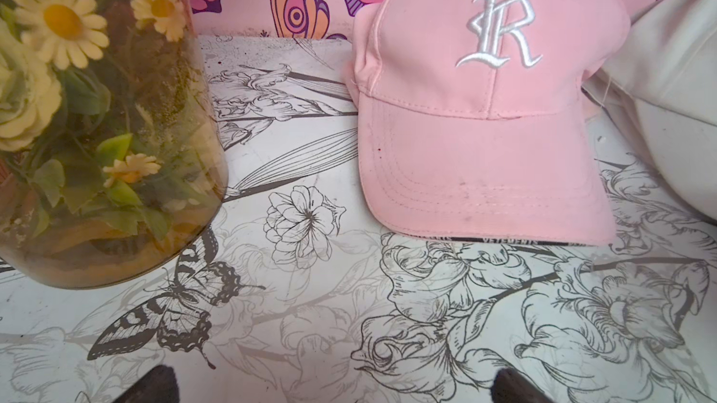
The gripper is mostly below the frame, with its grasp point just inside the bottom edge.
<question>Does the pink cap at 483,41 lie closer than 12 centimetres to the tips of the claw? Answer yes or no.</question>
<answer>no</answer>
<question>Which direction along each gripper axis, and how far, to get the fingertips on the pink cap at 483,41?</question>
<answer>8.7 centimetres right; 8.1 centimetres up; 14.7 centimetres forward</answer>
